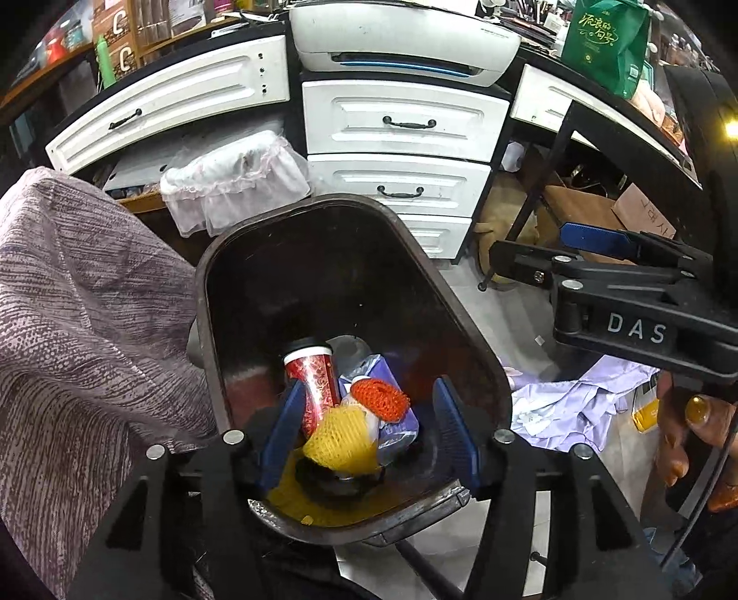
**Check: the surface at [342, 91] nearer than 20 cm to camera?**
nope

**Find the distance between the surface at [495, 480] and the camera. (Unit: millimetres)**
The surface at [495, 480] sits about 62 mm away.

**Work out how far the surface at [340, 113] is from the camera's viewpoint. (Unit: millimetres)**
422 mm or so.

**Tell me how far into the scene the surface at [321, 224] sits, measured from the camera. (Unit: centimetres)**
The surface at [321, 224] sits about 27.5 cm away.

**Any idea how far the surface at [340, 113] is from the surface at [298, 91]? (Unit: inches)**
Around 3.5 in.

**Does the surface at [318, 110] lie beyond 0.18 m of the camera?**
yep

